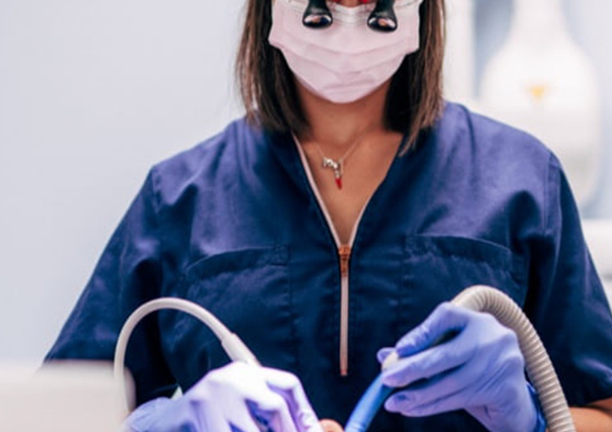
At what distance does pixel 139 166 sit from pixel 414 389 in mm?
1223

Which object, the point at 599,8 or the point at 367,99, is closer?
the point at 367,99

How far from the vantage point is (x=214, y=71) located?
2278 millimetres

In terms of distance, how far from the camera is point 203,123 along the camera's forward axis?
2.27 metres

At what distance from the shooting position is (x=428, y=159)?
4.64ft

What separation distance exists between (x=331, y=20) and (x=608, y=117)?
100 centimetres

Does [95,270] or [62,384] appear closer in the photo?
[62,384]

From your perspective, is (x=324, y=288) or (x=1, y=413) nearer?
(x=1, y=413)

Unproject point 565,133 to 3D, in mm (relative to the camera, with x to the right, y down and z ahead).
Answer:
(469, -150, 2061)

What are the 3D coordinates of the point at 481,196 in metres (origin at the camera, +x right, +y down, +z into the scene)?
(0.21, -0.02, 1.39)

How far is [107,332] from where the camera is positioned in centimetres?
145

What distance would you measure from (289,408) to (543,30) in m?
1.14

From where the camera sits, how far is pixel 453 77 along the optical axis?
6.95 feet

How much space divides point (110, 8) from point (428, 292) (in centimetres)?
122

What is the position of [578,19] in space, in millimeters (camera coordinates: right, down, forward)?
(518, -374, 2172)

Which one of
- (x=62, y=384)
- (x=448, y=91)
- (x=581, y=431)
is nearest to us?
(x=62, y=384)

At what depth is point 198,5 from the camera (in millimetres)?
2292

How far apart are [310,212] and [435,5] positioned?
12.5 inches

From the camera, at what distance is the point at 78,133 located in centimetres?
230

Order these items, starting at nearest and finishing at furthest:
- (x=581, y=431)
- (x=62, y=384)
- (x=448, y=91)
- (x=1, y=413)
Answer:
(x=1, y=413)
(x=62, y=384)
(x=581, y=431)
(x=448, y=91)

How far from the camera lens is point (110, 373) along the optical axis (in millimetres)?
1403

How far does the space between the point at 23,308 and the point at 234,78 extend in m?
0.94

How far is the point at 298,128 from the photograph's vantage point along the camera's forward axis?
1469 millimetres
